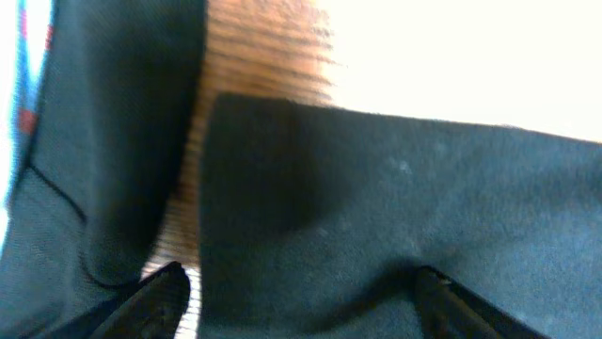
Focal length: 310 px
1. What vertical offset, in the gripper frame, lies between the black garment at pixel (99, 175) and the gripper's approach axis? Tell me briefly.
Just 3.4cm up.
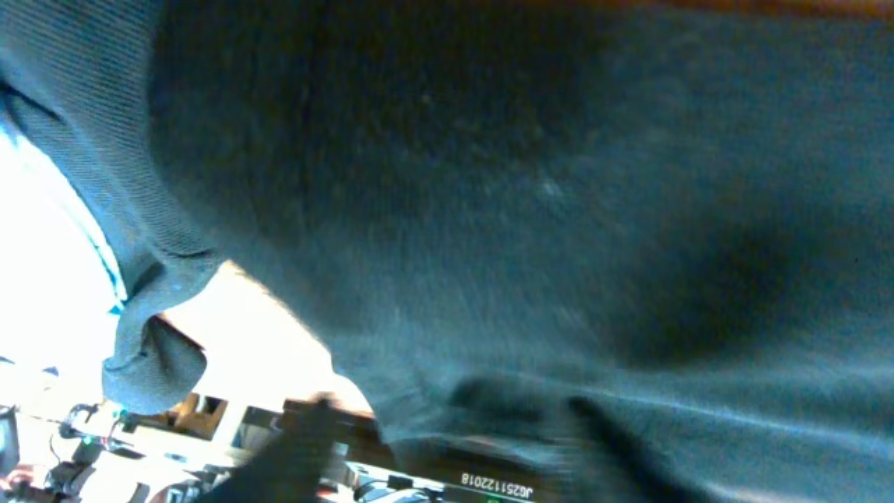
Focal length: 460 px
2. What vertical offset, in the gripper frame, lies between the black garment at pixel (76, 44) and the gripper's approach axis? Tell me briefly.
Just 7.1cm up.
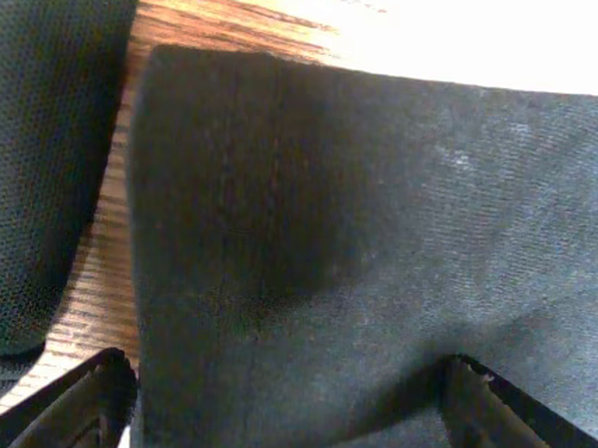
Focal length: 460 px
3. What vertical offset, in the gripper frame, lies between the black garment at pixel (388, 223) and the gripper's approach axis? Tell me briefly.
Just 3.0cm up.
